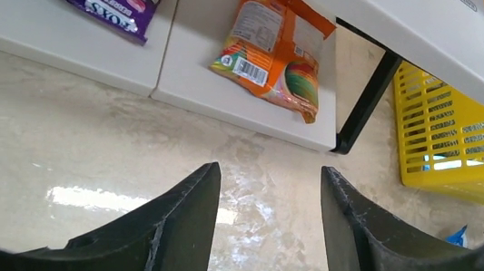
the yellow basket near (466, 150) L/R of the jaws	right
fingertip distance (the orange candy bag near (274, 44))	26.0cm
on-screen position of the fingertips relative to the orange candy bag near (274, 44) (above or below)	below
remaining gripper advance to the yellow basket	19.1cm
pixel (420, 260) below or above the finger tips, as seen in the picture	below
